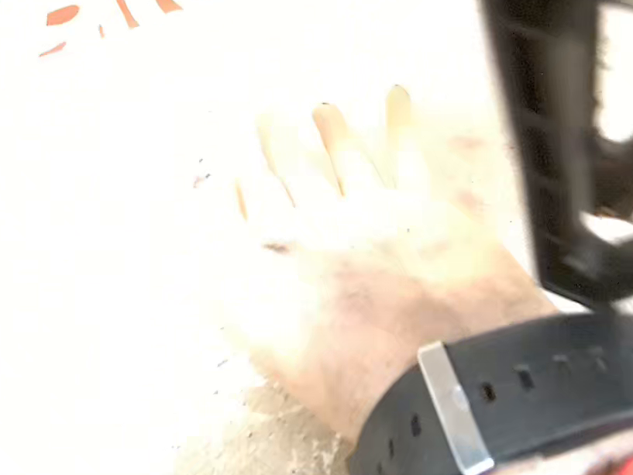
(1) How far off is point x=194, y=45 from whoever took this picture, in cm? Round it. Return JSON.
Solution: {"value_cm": 44}
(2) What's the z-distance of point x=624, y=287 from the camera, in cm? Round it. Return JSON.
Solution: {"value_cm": 9}
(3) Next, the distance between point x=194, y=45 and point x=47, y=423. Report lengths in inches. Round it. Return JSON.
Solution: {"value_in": 13}
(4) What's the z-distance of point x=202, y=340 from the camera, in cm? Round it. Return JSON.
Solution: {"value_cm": 21}
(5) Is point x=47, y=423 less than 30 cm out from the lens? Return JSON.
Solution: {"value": true}
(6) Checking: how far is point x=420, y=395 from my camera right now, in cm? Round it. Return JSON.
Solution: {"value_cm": 9}
